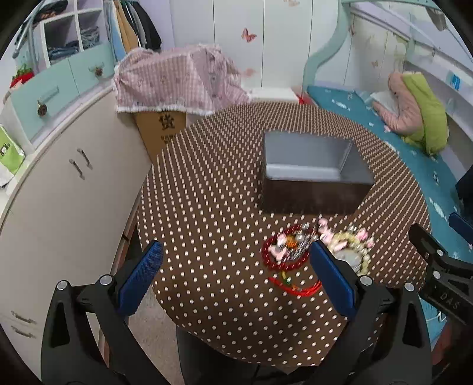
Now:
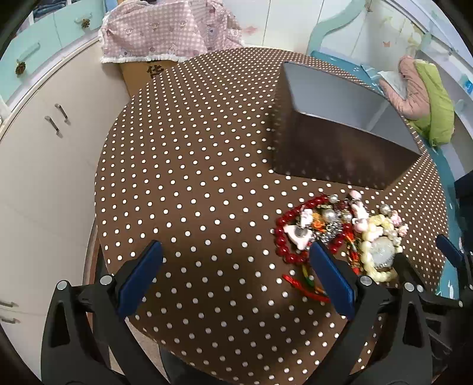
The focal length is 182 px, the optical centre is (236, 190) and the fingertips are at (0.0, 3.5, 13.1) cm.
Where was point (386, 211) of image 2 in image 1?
[352, 230]
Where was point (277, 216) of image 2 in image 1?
[264, 240]
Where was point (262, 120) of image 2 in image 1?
[254, 176]
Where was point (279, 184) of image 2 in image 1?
[265, 220]
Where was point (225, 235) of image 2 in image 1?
[230, 255]
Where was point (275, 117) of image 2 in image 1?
[262, 174]
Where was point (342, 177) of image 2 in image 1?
[314, 210]
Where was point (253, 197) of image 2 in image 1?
[248, 230]
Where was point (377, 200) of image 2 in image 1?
[346, 222]
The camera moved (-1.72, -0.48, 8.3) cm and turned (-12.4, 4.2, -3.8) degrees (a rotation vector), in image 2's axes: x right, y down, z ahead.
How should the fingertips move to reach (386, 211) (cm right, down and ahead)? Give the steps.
Match in image 1: (352, 230)
Lens distortion: too large to triangulate
Depth ≈ 13.9 cm
Right of the camera ≈ 15.4 cm
Down from the camera ≈ 2.1 cm
From the fingertips = (right, down, depth) - fingertips = (15.4, 2.1, 13.9) - (0.0, 3.5, 13.1) = (15.4, -1.4, 0.8) cm
Between the fingers? no
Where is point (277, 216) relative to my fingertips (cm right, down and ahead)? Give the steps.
Match in image 1: (264, 240)
Lens distortion: small
Corrected for the turn = (264, 240) rotated by (12.4, -4.2, 3.8) degrees = (248, 200)
Parallax in x = 248 - 277 = -29 px
Pixels from centre = 248 - 236 = 12 px
Depth = (focal length · move right - pixels from centre · move ahead) / parallax = (182 · (-1.72) - 12 · 8.3) / (-29) = (-313.04 - 99.6) / (-29) = -412.64 / (-29) = 14.2 cm
Right of the camera = (x - centre x) · depth / focal length = (277 - 236) · 14.2 / 182 = 3.2 cm
Down from the camera = (y - centre y) · depth / focal length = (216 - 190) · 14.2 / 182 = 2.0 cm
From the fingertips = (right, down, depth) - fingertips = (3.2, 2.0, 14.2) - (0.0, 3.5, 13.1) = (3.2, -1.5, 1.1) cm
Between the fingers? maybe
